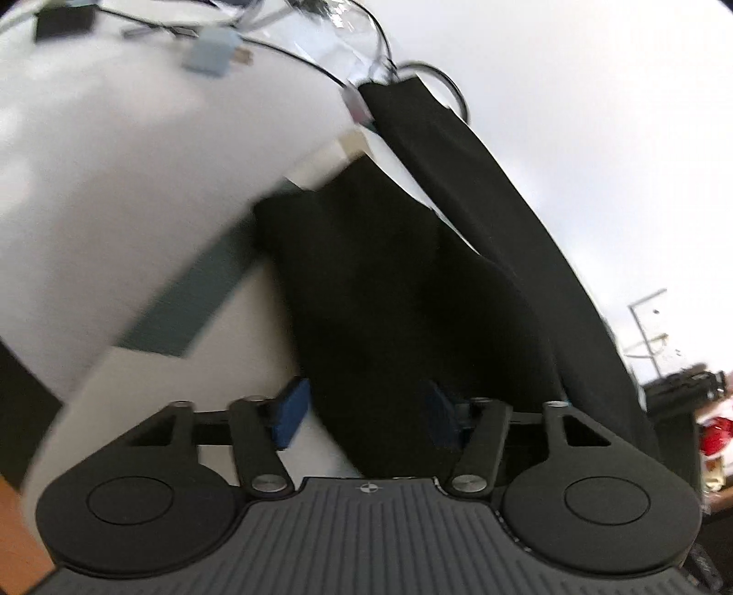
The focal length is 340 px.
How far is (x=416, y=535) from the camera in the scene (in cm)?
4.6

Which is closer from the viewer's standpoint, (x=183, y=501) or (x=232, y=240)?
(x=183, y=501)

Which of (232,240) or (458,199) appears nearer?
(232,240)

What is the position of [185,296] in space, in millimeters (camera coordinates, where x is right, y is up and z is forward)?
(-85, 2, 143)

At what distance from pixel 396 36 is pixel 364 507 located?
0.514m

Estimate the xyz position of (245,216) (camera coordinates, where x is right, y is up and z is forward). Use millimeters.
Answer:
(-69, 48, 179)

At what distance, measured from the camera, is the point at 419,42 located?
14.32 inches

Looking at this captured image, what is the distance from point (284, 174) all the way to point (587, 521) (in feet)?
0.751

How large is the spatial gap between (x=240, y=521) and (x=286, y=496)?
0.011 m

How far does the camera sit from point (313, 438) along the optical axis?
152 millimetres

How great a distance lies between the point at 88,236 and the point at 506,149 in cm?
50.3

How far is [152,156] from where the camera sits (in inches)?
5.94

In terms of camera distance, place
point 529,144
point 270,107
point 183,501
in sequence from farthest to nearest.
1. point 529,144
2. point 270,107
3. point 183,501

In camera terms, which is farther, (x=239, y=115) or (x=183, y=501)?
(x=239, y=115)

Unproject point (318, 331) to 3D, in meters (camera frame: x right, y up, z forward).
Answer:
(-0.025, -0.015, 0.172)

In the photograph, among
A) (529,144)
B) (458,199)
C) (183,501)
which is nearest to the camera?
(183,501)

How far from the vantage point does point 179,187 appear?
6.20 inches

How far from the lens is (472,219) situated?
1.049ft

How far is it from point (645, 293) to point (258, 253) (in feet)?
2.195

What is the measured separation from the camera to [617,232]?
44.7 centimetres

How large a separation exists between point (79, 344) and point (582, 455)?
0.174m

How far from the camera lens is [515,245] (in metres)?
0.356

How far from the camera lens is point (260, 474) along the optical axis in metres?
0.062
